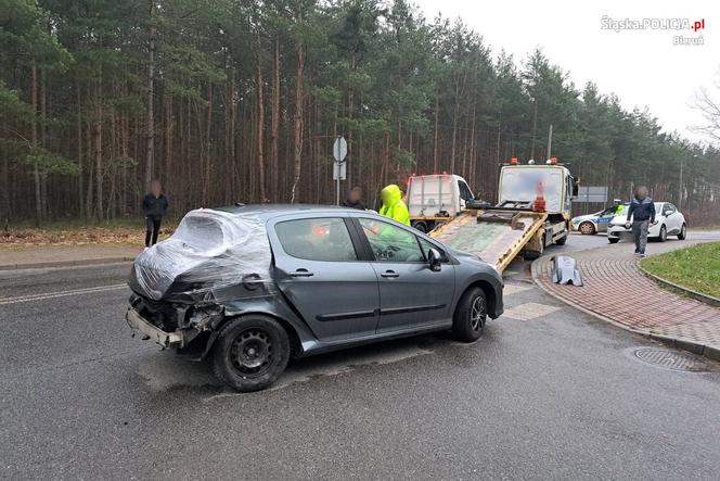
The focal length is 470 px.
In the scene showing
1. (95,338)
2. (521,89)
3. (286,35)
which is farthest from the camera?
(521,89)

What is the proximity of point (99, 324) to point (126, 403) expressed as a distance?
2.57 meters

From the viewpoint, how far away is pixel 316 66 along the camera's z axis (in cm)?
2962

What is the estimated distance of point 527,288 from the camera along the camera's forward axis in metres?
9.34

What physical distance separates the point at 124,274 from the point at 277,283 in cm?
719

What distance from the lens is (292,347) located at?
14.1 ft

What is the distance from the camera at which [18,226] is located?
1917 cm

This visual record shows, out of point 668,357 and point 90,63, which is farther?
point 90,63

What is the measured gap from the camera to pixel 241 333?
395cm

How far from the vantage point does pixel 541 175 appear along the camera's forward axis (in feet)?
49.6

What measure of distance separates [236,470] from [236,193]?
32023mm

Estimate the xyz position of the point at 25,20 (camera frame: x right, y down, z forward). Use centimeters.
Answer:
(-1161, -764, 1636)

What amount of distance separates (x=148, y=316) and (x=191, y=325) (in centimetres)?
71

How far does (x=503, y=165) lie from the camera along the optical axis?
15.7m

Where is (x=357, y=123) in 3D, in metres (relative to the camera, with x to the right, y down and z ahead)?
(-0.17, -7.22, 29.08)

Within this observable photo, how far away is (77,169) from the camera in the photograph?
19.1 meters

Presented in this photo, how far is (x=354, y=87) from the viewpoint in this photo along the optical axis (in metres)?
27.5

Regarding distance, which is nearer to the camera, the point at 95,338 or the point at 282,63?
the point at 95,338

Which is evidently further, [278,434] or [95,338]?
[95,338]

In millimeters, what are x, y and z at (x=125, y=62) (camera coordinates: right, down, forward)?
(-10269, -7779, 20625)

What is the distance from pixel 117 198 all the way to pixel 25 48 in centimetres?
1400

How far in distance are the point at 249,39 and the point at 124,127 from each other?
8613mm

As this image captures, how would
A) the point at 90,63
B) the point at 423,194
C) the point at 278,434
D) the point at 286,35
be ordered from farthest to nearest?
the point at 286,35 > the point at 90,63 > the point at 423,194 > the point at 278,434
